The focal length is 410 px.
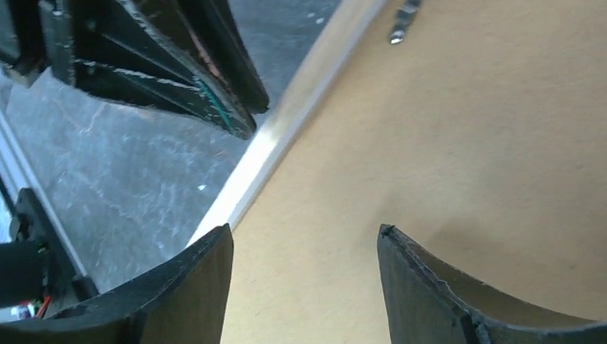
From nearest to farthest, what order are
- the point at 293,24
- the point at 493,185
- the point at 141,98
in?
1. the point at 493,185
2. the point at 141,98
3. the point at 293,24

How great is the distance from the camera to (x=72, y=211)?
1.320ft

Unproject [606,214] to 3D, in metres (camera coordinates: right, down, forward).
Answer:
(0.106, 0.015, 0.142)

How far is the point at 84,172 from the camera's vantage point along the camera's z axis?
1.270ft

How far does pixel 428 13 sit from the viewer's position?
0.608 ft

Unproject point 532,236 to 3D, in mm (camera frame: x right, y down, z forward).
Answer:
(88, 25, 155)

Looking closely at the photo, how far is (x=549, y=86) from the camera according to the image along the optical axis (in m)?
0.155

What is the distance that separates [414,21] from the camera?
0.621 ft

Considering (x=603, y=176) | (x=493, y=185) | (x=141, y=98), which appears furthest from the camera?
(x=141, y=98)

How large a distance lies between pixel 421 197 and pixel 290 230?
0.235 feet

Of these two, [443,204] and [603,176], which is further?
[443,204]

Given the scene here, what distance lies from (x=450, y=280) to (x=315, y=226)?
0.120 meters

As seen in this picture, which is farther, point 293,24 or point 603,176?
point 293,24

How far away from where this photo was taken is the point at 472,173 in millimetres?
170

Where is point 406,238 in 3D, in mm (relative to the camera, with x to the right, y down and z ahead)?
(32, 20, 126)

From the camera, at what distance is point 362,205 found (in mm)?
196

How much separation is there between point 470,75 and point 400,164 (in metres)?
0.048

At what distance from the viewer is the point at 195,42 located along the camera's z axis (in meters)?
0.160

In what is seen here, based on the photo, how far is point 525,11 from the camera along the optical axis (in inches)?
6.34

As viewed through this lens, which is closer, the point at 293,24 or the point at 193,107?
the point at 193,107

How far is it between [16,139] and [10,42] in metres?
0.425

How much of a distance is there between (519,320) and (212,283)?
80 mm

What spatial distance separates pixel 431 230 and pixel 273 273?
8.9 cm
